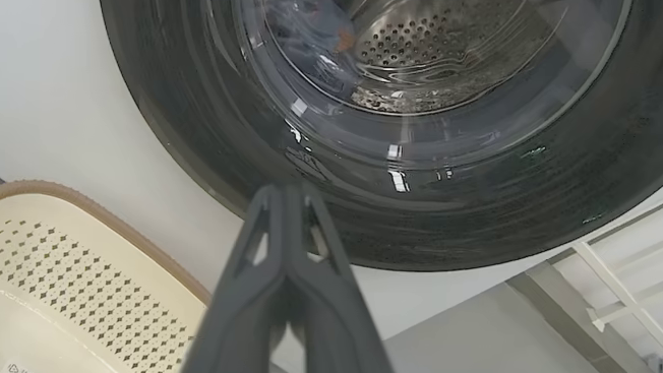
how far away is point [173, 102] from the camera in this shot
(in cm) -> Around 37.9 cm.
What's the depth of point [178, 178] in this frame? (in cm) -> Around 46.6 cm.
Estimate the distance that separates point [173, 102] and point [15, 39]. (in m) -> Around 0.152 m.
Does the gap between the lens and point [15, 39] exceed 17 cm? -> Yes.
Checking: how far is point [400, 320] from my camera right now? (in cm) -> Around 57.5 cm.
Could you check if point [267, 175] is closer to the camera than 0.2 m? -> No.
